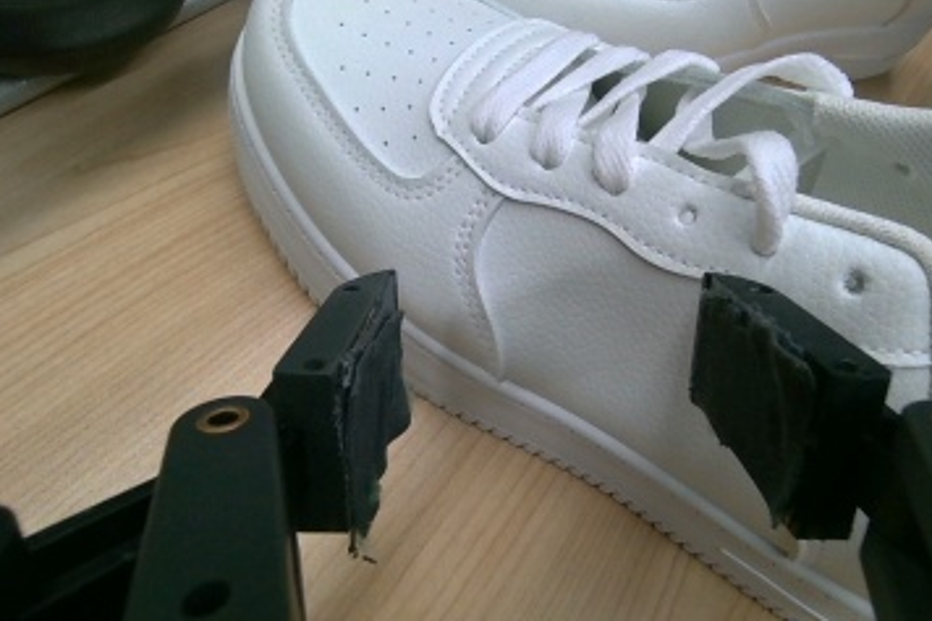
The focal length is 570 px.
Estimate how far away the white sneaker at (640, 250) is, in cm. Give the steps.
Actual span ~ 10.7 cm
Opposite edges: (566, 464), (707, 61)
Span in the image = sqrt((707 - 566)**2 + (464 - 61)**2) = 427 px
Depth = focal length * actual span / span in the image = 570 * 10.7 / 427 = 14.3 cm
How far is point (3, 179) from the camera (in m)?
0.17
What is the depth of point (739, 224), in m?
0.10
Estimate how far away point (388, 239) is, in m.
0.14
